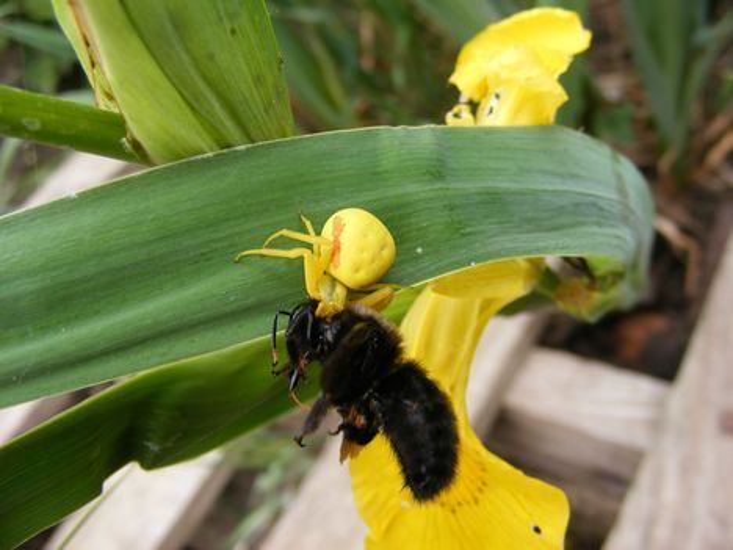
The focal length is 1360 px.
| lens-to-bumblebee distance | 136 millimetres |
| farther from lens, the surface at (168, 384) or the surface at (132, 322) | The surface at (168, 384) |
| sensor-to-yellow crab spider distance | 129 millimetres |
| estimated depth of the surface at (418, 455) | 137 millimetres |
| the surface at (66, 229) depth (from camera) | 124 millimetres |
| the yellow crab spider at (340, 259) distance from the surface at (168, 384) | 28 millimetres |
